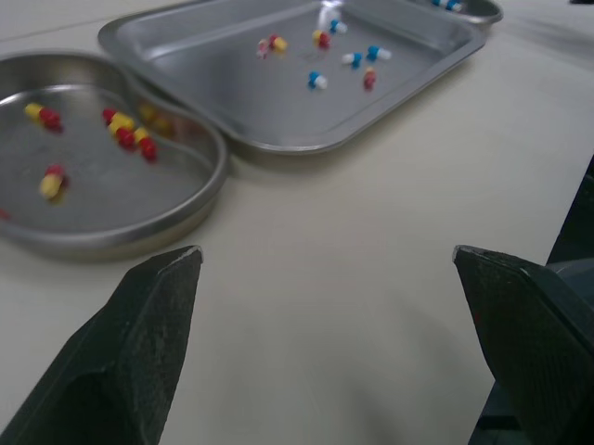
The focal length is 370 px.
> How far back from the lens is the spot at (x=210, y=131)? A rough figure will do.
0.20 m.
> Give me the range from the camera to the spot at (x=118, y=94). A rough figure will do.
0.24 m.
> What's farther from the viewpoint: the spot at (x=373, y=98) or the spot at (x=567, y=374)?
The spot at (x=373, y=98).
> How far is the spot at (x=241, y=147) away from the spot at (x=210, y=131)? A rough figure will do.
0.03 m.
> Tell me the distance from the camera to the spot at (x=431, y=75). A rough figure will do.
0.28 m.
